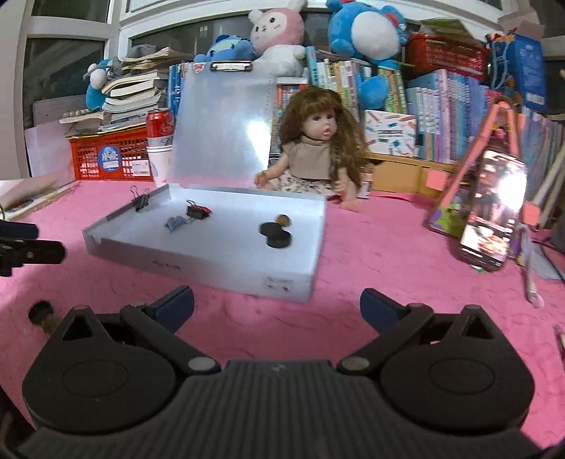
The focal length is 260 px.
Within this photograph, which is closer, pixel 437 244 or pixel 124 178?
pixel 437 244

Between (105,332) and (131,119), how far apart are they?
0.654 meters

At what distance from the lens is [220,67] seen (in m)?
0.515

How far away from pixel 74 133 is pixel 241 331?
0.838 metres

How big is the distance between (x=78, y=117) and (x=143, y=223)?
1.636 ft

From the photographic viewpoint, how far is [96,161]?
63.4 centimetres

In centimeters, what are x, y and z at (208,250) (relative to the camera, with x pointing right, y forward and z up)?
(-8.8, 31.6, -3.1)

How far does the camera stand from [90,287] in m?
0.231

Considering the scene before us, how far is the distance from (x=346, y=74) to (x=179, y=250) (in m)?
0.523

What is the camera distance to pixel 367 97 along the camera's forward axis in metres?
0.492

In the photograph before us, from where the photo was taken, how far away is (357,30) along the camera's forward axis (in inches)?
18.11

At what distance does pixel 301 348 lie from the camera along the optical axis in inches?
7.55

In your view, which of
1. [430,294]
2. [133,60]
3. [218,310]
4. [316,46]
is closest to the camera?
[218,310]

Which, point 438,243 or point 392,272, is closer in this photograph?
point 392,272

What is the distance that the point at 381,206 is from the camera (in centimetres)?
49.2

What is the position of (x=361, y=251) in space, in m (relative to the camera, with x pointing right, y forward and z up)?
(0.106, 0.331, -0.034)

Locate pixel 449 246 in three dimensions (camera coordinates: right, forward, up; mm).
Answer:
(261, 345, -32)

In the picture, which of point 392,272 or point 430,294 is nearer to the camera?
point 430,294

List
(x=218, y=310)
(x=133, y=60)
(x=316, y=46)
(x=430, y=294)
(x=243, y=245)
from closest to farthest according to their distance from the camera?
(x=218, y=310) < (x=430, y=294) < (x=243, y=245) < (x=133, y=60) < (x=316, y=46)

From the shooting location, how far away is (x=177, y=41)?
0.694m

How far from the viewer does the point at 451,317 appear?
7.4 cm

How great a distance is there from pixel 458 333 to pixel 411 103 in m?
0.603

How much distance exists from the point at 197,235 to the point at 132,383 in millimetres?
316
